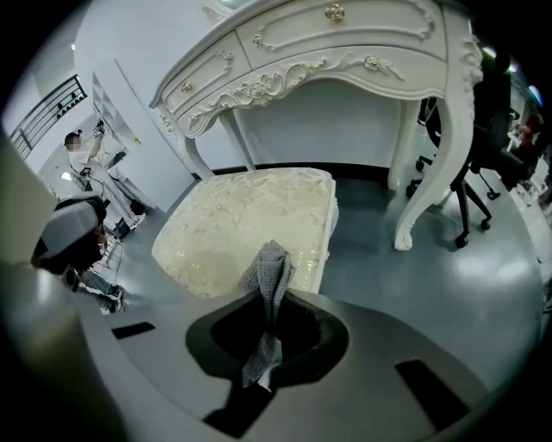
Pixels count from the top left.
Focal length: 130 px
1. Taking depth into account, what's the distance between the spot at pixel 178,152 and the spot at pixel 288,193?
167.0 cm
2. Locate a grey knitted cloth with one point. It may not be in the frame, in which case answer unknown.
266,281
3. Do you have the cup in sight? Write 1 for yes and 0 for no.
0
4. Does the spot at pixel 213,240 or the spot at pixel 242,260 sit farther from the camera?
the spot at pixel 213,240
